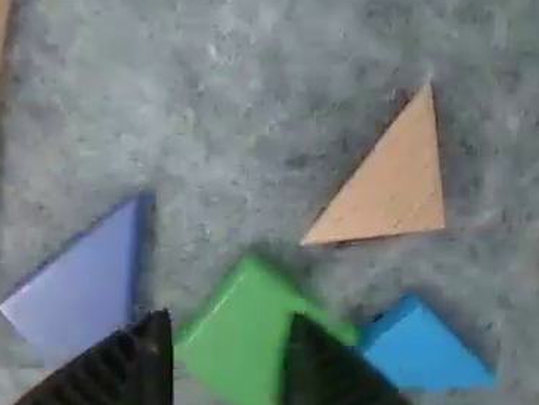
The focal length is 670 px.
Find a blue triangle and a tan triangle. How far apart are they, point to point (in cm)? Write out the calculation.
Blue triangle: at (424, 346), depth ≈ 17.4 cm
Tan triangle: at (387, 184), depth ≈ 15.7 cm
Difference in the image plane ≈ 4.3 cm
Depth difference = 17.4 - 15.7 = 1.7 cm
Straight-line distance = sqrt(difference in the image plane^2 + depth difference^2) = sqrt(4.3^2 + 1.7^2) = 4.6 cm
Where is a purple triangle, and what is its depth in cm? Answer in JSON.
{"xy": [84, 288], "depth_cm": 16.8}
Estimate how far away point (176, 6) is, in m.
0.153
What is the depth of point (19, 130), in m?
0.164
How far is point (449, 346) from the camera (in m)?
0.174
